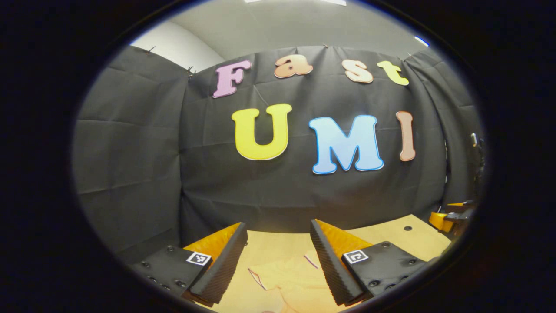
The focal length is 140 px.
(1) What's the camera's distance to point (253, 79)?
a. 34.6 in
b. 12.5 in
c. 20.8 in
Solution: a. 34.6 in
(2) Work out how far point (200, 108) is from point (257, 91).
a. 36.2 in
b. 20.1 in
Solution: b. 20.1 in
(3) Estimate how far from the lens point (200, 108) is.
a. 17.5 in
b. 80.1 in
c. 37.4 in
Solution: c. 37.4 in
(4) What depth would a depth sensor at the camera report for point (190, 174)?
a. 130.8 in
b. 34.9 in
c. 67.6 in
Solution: b. 34.9 in
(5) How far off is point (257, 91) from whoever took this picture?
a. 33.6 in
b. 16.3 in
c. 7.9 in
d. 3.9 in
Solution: a. 33.6 in
